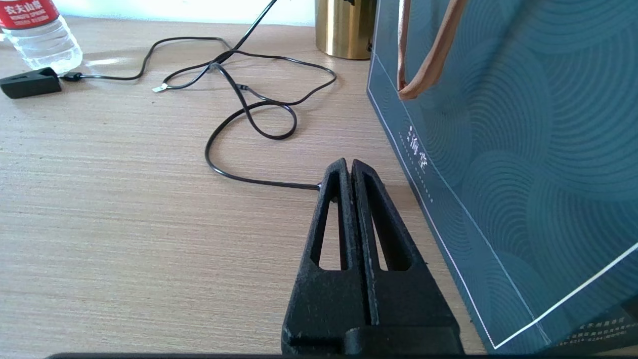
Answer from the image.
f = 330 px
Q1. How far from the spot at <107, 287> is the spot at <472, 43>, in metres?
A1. Approximately 0.293 m.

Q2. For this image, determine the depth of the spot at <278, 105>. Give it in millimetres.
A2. Approximately 376 mm.

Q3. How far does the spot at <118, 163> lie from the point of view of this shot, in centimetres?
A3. Approximately 32.5 cm.

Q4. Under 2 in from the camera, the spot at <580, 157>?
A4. No.

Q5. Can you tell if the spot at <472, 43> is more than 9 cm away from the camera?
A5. Yes.

